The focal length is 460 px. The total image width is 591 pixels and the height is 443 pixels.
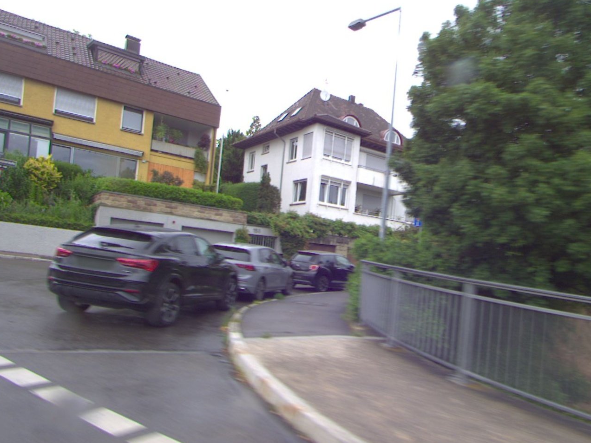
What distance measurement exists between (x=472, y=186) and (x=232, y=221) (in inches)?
679

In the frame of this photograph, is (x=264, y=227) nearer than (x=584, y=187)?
No

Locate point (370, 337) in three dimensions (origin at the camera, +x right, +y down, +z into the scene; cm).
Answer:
(126, 187, 752)

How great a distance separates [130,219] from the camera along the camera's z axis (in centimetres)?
2178

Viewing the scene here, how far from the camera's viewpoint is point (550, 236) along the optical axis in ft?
26.0

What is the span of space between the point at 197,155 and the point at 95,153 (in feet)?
18.6

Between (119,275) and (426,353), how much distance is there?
673 centimetres

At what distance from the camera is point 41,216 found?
20.7 meters

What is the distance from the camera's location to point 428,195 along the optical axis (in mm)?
10741

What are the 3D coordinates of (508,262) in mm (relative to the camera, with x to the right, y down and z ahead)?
(4511, 819, 9323)

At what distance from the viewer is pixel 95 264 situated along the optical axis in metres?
7.10

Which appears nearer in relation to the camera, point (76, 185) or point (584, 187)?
point (584, 187)

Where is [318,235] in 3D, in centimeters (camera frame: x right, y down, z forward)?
(135, 81, 2683)

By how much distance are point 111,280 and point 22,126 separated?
21884 millimetres

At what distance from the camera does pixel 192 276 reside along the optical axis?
8301 millimetres

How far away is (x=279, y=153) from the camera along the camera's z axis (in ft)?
126

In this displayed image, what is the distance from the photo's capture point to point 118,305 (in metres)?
7.02

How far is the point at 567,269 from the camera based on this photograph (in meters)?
7.99

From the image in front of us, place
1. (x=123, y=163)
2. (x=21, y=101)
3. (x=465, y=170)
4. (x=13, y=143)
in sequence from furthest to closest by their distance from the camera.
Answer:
(x=123, y=163)
(x=13, y=143)
(x=21, y=101)
(x=465, y=170)

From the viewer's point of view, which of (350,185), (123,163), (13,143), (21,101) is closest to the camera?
(21,101)

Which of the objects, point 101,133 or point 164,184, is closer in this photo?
point 164,184

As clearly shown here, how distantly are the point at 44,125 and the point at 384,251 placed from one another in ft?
69.9

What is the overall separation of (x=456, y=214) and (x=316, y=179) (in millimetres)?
25397
